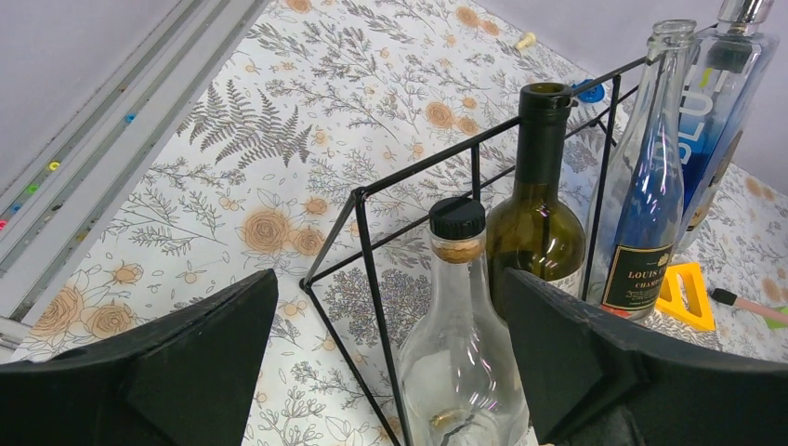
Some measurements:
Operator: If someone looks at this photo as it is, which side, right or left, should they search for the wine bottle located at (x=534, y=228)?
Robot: right
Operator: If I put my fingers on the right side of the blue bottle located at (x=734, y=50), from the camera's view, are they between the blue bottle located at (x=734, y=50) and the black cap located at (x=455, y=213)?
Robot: no
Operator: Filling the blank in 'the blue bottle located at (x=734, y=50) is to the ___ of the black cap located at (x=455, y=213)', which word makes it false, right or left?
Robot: left
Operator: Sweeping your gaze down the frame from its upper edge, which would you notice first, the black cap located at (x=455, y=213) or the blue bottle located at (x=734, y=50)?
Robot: the blue bottle
